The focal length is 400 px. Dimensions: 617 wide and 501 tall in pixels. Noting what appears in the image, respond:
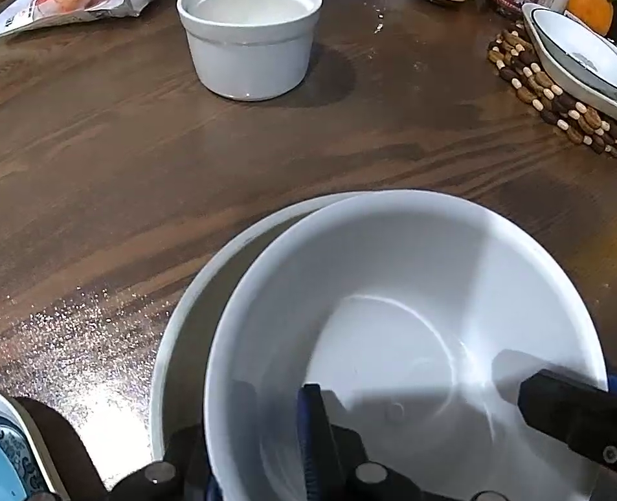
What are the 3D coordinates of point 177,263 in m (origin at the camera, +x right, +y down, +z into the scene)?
(-0.062, 0.005, 0.181)

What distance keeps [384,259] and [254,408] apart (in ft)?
0.207

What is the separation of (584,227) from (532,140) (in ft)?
0.249

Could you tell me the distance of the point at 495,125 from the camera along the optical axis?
0.258 metres

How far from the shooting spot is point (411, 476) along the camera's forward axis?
0.394 ft

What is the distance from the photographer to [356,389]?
5.16 inches

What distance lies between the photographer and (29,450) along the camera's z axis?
0.396 ft

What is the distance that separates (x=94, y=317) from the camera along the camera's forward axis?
0.164 metres

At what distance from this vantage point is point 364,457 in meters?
0.085

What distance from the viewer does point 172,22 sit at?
0.294m

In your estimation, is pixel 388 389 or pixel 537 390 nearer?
pixel 537 390

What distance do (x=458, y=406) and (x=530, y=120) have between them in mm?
246

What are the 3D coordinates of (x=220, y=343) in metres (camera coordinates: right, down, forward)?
(-0.020, 0.021, 0.088)

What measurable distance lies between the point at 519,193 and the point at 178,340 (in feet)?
0.716

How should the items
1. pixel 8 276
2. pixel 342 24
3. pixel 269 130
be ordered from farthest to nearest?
1. pixel 342 24
2. pixel 269 130
3. pixel 8 276

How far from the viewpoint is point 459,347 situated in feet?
0.449

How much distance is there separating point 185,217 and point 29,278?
0.091 meters

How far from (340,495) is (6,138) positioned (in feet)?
0.987

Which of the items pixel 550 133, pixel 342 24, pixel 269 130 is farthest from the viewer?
pixel 342 24

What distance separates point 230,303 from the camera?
94mm

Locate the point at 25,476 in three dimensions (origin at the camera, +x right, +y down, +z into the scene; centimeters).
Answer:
(-11.7, 9.1, 11.3)

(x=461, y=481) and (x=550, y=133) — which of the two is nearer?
(x=461, y=481)

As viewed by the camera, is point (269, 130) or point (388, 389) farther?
point (269, 130)
